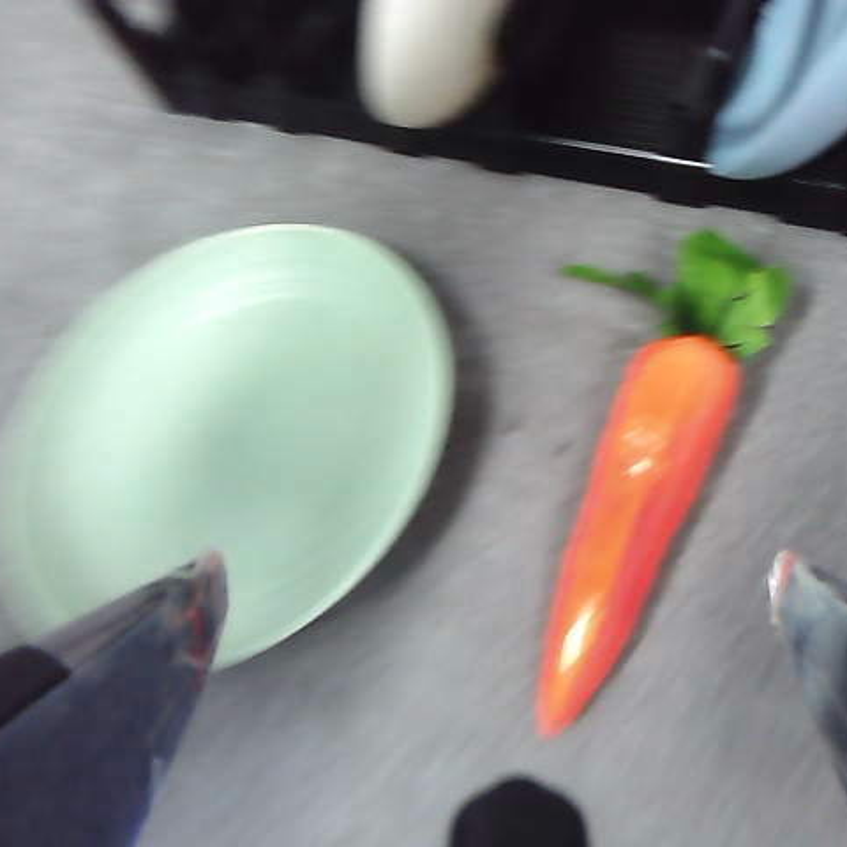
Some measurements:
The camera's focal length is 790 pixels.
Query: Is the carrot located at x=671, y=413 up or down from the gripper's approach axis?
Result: down
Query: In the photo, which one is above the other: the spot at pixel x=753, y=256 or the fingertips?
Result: The spot at pixel x=753, y=256
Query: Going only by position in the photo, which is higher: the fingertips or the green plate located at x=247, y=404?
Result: The green plate located at x=247, y=404
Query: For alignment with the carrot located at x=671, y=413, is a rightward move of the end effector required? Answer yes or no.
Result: Yes
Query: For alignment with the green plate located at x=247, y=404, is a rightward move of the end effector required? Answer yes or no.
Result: No
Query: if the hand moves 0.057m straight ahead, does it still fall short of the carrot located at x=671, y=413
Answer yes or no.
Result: Yes
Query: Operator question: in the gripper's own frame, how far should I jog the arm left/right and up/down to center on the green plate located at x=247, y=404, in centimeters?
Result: left 11.6, then down 5.1
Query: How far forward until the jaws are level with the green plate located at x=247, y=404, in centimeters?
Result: 22.2
